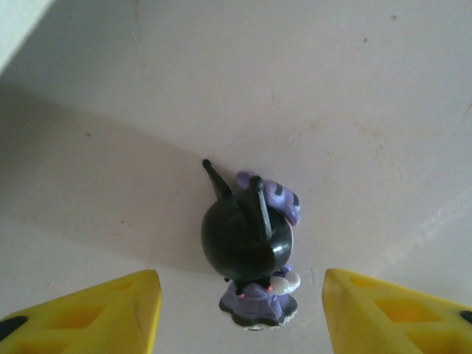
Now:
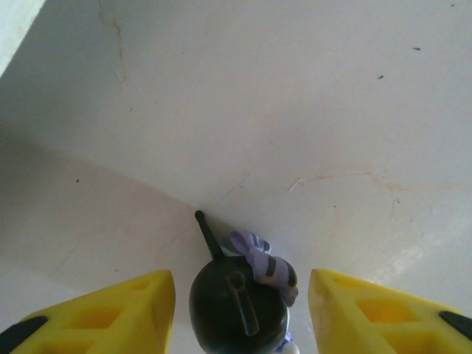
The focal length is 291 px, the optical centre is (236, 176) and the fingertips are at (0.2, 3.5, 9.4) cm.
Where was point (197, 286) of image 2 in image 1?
[207, 218]
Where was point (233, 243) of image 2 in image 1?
[239, 184]
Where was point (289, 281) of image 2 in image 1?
[294, 202]
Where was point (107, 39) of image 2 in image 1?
[124, 3]
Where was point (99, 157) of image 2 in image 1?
[111, 111]
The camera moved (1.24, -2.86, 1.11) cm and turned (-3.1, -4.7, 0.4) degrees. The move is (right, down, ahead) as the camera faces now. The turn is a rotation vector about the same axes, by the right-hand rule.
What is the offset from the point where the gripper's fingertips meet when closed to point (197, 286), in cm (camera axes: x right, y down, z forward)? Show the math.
Match in image 1: (207, 218)
Lens distortion: small
Without the rotation = (207, 218) rotated by (3.1, 4.7, -0.4) degrees = (231, 202)
Shift in y = 202 - 286 = -84 px
Pixels from centre = 202 - 176 = 26 px
Depth = (focal length * move down - pixels from centre * move ahead) / shift = (291 * (-2.86) - 26 * 1.11) / (-84) = (-832.26 - 28.86) / (-84) = -861.12 / (-84) = 10.3 cm
Right of the camera = (x - centre x) * depth / focal length = (197 - 236) * 10.3 / 291 = -1.4 cm
Down from the camera = (y - centre y) * depth / focal length = (286 - 176) * 10.3 / 291 = 3.9 cm
Offset = (right, down, depth) - fingertips = (-1.4, 3.9, 10.3) - (0.2, 3.5, 9.4) = (-1.6, 0.4, 0.9) cm
Between the fingers? maybe
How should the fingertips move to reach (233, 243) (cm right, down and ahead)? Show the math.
Match in image 1: (239, 184)
Lens distortion: small
Without the rotation = (239, 184) rotated by (3.1, 4.7, -0.4) degrees = (263, 168)
Shift in y = 168 - 243 = -75 px
Pixels from centre = 168 - 176 = -8 px
Depth = (focal length * move down - pixels from centre * move ahead) / shift = (291 * (-2.86) - (-8) * 1.11) / (-75) = (-832.26 - (-8.88)) / (-75) = -823.38 / (-75) = 11.0 cm
Right of the camera = (x - centre x) * depth / focal length = (233 - 236) * 11.0 / 291 = -0.1 cm
Down from the camera = (y - centre y) * depth / focal length = (243 - 176) * 11.0 / 291 = 2.5 cm
Offset = (right, down, depth) - fingertips = (-0.1, 2.5, 11.0) - (0.2, 3.5, 9.4) = (-0.3, -1.0, 1.6) cm
Between the fingers? no
